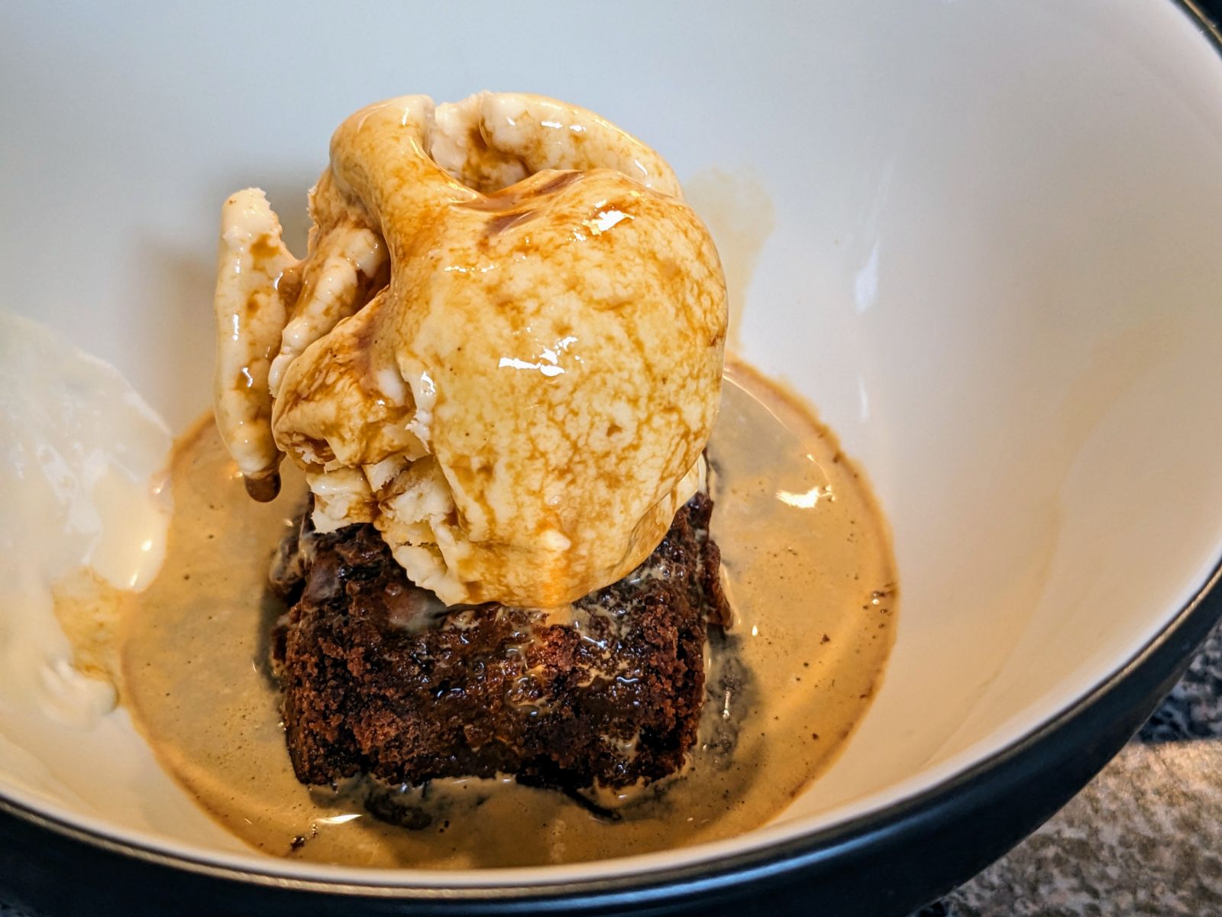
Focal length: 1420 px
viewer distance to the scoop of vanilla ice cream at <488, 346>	15.8 cm.
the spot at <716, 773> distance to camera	19.3 cm.
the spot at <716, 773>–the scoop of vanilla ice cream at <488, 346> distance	7.1 cm.
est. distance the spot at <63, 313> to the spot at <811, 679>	12.7 cm.
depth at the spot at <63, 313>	22.1 cm.
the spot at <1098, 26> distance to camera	20.7 cm.
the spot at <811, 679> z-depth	20.2 cm.
